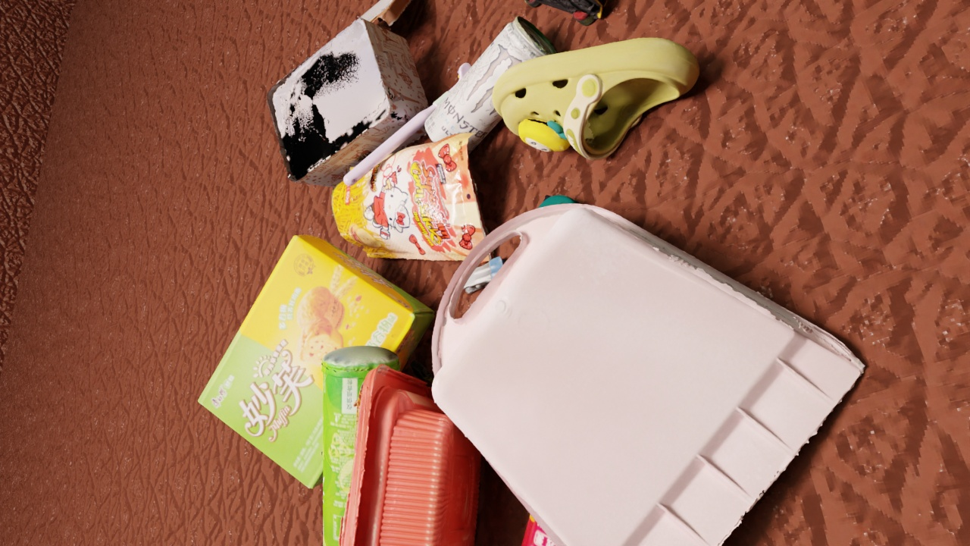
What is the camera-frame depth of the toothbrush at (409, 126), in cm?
74.3
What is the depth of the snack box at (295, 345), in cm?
72.1
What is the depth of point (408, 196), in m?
0.703
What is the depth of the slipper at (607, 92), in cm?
58.5
